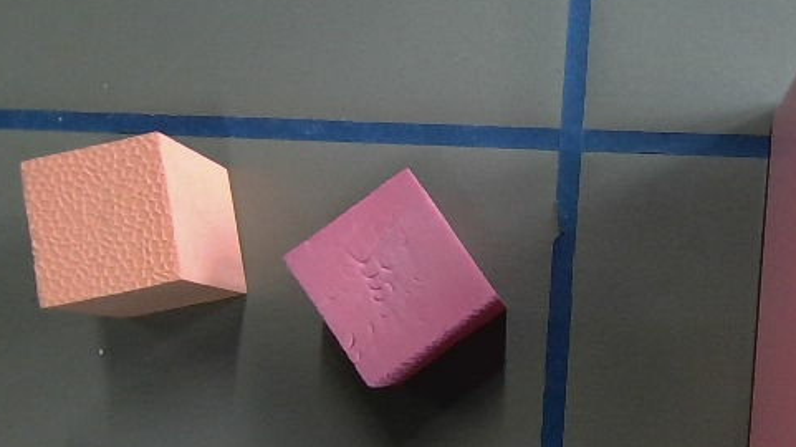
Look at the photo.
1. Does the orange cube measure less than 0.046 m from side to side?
No.
